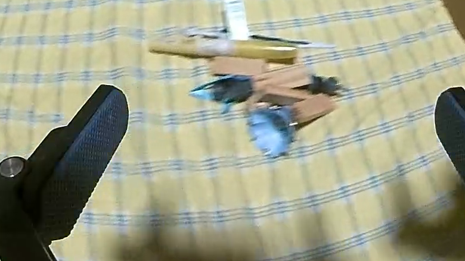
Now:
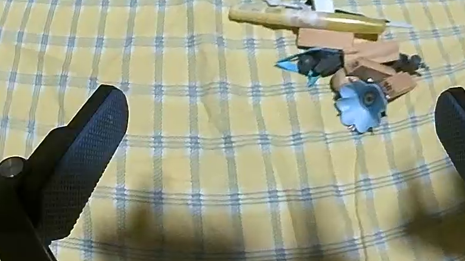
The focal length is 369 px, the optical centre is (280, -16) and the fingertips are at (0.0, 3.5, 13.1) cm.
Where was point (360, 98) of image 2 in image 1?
[272, 123]
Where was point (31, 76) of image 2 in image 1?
out of view
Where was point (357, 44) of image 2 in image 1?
[269, 70]
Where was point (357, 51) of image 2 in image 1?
[266, 77]
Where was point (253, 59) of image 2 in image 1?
[170, 89]
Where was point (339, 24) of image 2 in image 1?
[250, 51]
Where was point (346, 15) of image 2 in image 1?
[259, 41]
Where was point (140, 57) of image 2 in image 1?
[70, 90]
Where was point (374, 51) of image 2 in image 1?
[283, 77]
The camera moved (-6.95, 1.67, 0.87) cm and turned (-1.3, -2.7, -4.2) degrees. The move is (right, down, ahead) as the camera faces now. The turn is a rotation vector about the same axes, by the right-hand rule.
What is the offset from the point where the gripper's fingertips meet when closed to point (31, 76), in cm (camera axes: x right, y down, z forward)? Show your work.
In image 1: out of view, so can't triangulate
Estimated depth ≈ 27.0 cm
Right of the camera ≈ -22.5 cm
Down from the camera ≈ 8.3 cm
Offset = (right, down, depth) − fingertips = (-22.5, 8.3, 27.0) − (0.0, 3.5, 13.1) = (-22.5, 4.8, 13.9) cm
Between the fingers? no
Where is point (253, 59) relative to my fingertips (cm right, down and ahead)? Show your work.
In image 1: (170, 89)
Lens distortion: too large to triangulate
Estimated depth ≈ 32.2 cm
Right of the camera ≈ -2.4 cm
Down from the camera ≈ 6.7 cm
Offset = (right, down, depth) − fingertips = (-2.4, 6.7, 32.2) − (0.0, 3.5, 13.1) = (-2.4, 3.2, 19.1) cm
Between the fingers? no
